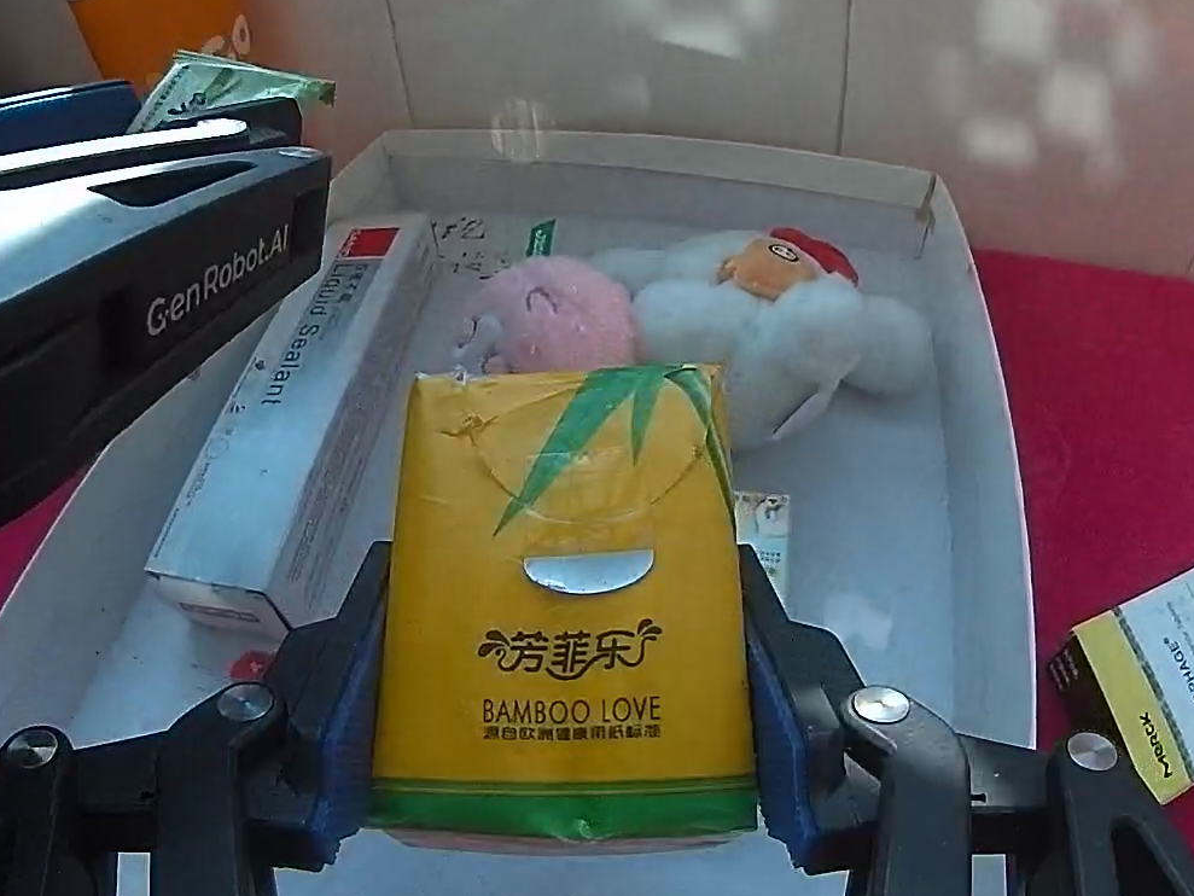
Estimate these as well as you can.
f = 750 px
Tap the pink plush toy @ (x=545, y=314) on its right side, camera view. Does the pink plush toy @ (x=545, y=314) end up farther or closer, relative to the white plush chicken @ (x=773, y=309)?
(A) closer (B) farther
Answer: (B) farther
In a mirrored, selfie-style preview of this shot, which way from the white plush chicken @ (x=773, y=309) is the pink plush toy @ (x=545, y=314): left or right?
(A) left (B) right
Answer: (B) right
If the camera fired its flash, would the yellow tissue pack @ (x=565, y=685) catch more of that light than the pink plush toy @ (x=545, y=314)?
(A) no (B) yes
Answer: (B) yes
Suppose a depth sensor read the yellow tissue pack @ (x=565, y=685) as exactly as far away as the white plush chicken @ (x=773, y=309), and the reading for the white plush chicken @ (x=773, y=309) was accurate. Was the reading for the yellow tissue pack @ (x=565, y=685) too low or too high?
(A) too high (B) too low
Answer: (A) too high
